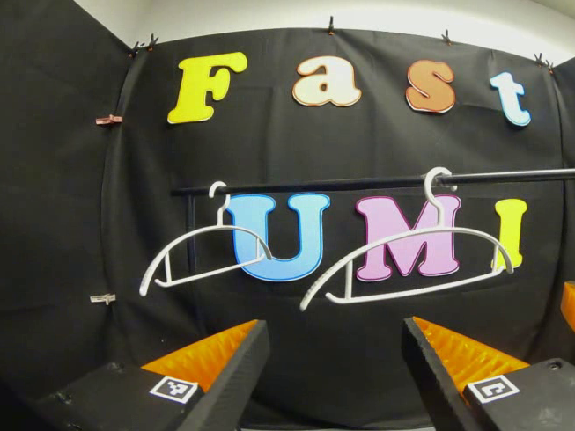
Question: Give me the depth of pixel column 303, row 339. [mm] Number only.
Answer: 868

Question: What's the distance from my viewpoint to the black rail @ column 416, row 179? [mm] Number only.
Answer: 364

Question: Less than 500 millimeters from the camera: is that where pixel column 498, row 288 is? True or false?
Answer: False

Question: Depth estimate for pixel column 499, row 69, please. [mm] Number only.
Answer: 768

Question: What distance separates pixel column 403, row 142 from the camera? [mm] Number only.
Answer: 841

